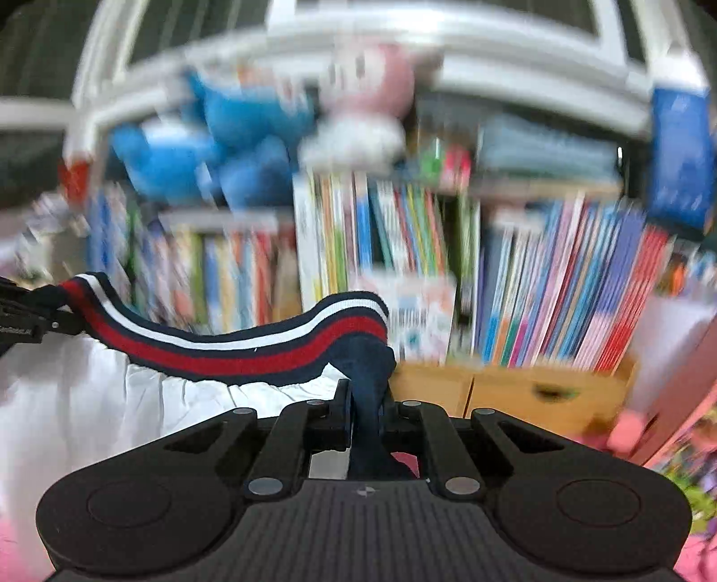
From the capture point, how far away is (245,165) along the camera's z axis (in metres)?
0.389

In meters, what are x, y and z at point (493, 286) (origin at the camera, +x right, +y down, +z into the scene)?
(0.145, -0.027, 0.362)

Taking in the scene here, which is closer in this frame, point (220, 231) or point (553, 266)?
point (553, 266)

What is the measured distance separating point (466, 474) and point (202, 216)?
44.7 cm

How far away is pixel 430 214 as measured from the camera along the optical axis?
0.397m

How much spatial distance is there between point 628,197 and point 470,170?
229 millimetres

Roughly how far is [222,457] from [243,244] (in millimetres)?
383

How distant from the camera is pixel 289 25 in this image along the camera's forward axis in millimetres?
404

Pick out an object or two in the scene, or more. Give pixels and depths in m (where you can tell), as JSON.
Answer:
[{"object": "striped band", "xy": [251, 349]}, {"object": "pink-and-white plush toy", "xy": [368, 99], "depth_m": 0.379}, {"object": "bookshelf", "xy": [523, 189], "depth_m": 0.353}, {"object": "garment", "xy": [67, 403]}, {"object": "blue plush toys", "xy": [215, 143], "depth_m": 0.383}]

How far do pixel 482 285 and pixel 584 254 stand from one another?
0.456 feet

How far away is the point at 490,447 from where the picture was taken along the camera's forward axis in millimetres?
73

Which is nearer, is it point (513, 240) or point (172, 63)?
point (513, 240)

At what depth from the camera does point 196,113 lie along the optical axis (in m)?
0.371

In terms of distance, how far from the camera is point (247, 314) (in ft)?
1.420

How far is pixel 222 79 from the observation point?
34.9 cm

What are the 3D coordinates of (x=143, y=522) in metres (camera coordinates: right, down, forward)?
(-0.039, 0.037, 0.040)

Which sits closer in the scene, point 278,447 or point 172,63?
point 278,447

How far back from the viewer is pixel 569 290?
35.8 centimetres
